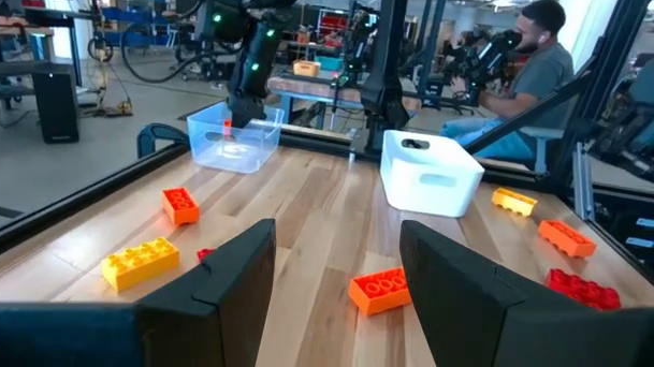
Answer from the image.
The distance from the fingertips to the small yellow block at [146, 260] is 29.8 cm.
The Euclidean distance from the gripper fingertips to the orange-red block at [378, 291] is 25.5 cm.
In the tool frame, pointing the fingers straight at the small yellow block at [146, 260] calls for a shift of 17.5 cm to the left and 13.9 cm down.
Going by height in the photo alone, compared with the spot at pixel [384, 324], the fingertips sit higher.
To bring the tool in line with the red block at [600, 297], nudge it right.
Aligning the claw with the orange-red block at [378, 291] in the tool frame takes 5.4 cm to the right and 16.7 cm down.
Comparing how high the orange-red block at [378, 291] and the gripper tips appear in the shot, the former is lower.
